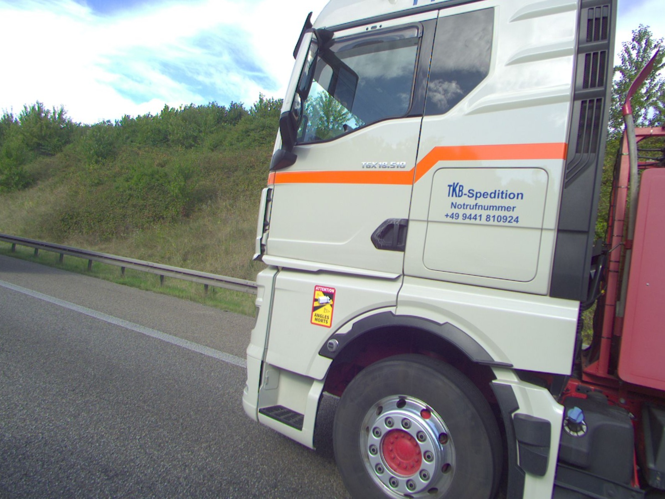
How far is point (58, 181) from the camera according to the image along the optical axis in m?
35.4

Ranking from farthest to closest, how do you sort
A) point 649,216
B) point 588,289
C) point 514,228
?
point 649,216
point 514,228
point 588,289

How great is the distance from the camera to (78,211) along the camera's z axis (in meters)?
22.6

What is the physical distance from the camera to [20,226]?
25.4 m

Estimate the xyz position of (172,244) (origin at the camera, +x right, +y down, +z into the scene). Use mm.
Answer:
(-7278, -194, 18826)

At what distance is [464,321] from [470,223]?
1.67 feet

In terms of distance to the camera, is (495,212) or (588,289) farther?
(495,212)

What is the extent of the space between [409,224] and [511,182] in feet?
1.92

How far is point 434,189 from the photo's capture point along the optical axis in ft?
7.74

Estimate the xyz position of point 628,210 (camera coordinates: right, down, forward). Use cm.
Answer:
(176, -22, 242)

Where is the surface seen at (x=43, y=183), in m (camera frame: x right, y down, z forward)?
(-24.78, -5.43, 35.72)

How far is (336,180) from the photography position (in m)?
2.72

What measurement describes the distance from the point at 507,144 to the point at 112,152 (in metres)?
40.7

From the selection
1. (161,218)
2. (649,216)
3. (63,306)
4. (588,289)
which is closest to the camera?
(588,289)

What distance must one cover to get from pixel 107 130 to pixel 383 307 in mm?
40901

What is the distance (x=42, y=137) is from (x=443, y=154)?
58.5 metres

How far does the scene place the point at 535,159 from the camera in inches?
82.0

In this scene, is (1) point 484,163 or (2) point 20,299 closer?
(1) point 484,163

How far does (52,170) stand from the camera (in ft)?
124

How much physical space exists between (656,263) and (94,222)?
24.4 m

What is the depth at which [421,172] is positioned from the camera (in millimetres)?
2410

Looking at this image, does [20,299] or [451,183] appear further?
[20,299]

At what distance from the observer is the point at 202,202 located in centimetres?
2310
